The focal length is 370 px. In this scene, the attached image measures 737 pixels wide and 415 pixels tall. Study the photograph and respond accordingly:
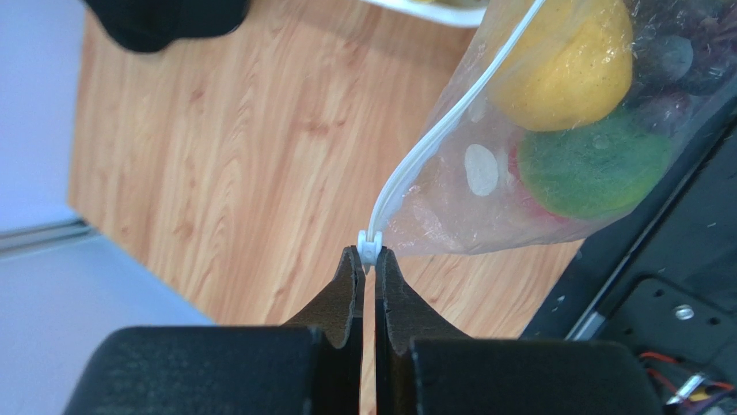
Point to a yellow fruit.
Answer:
[566,60]

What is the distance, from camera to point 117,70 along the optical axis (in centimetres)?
52.4

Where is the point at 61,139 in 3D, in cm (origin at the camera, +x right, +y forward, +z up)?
(-50.0, 59.1, 11.4)

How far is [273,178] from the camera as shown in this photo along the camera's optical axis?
444mm

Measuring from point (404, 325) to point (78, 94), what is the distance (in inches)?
27.95

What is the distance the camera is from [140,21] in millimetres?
418

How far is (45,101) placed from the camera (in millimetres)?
549

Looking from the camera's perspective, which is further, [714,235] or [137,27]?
[137,27]

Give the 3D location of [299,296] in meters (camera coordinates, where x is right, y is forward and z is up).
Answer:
(-0.092, 0.462, -0.105)

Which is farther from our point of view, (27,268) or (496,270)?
(27,268)

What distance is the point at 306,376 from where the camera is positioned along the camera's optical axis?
3.2 cm

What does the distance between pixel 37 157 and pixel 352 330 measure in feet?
2.386

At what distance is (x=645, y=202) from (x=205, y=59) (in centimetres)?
48.6

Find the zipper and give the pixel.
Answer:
(450,121)

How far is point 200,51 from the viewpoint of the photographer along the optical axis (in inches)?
17.92

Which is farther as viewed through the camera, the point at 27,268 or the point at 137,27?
the point at 27,268

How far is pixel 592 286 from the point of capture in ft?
1.076

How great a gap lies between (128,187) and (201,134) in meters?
0.184

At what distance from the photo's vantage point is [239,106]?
446 mm

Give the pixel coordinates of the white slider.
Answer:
(371, 244)
